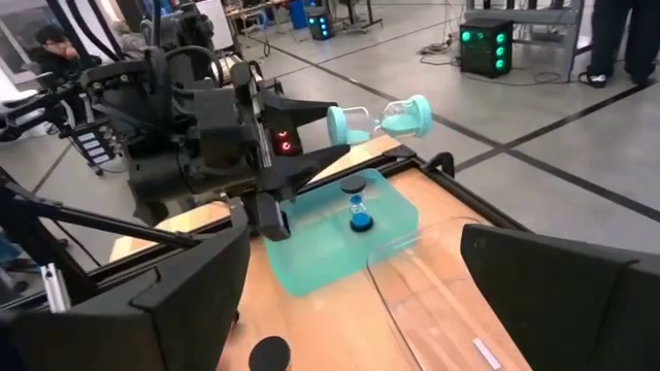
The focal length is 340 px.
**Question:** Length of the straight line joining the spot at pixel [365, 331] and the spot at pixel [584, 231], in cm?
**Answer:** My estimate is 155.3 cm.

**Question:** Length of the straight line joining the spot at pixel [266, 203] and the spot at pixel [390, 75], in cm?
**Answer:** My estimate is 392.5 cm.

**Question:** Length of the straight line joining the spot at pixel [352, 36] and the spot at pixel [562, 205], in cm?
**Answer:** My estimate is 483.3 cm.

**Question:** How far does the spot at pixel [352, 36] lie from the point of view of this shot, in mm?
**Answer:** It's roughly 5687 mm from the lens.

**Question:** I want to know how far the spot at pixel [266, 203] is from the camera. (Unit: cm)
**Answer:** I'd say 29.1 cm.

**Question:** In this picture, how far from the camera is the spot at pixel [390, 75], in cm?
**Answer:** Depth: 392.0 cm.

